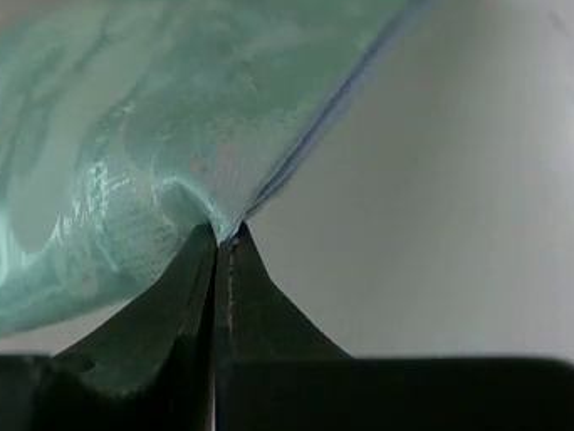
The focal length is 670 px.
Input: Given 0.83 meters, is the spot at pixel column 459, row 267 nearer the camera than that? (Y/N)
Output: Y
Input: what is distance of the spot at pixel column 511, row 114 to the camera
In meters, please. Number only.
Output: 0.447
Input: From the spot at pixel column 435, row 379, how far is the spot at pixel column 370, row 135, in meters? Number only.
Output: 0.473
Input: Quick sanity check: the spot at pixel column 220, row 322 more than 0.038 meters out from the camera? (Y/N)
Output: Y
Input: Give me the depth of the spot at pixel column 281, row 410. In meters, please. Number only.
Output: 0.033
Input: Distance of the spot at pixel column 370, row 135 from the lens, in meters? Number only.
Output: 0.499
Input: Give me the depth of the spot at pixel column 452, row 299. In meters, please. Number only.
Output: 0.458
